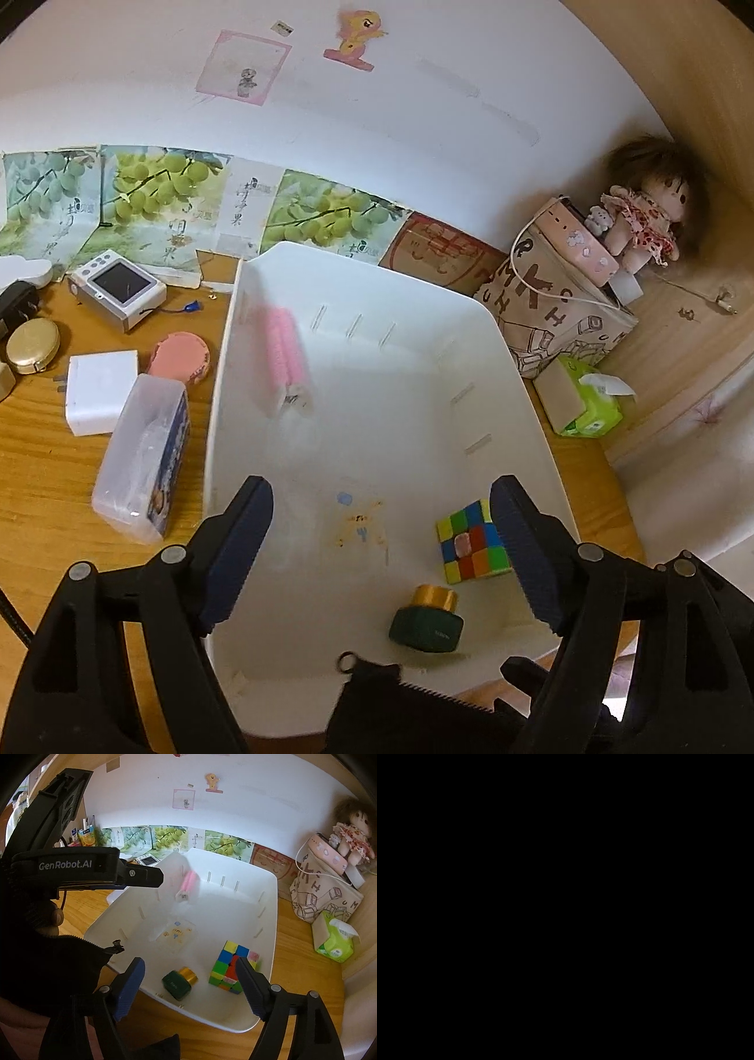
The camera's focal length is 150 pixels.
How far is the pink hair roller at (187,883) from me, looking through this camera, in cm?
The depth is 34.2 cm.

So how far is the gold cap at (189,975) from the white bin at (270,918), in cm?
16.2 cm or so.

checking depth order, the white bin at (270,918) or the surface at (131,973) nearer the camera?
The surface at (131,973) is closer.

How much further from the lens than the surface at (164,939) is the surface at (183,884), in cm?
by 6.9 cm

So is the gold cap at (189,975) further from the camera than 10 cm, would you say? (yes/no)
yes

Is the separation between the surface at (194,1038) and the camera under 26 cm? (yes/no)
yes

Depth to the surface at (259,863), please. Use cm.
Approximately 40.5 cm.

Tell me whether the surface at (182,918) is closer to the camera than the surface at (268,934). (yes/no)
no

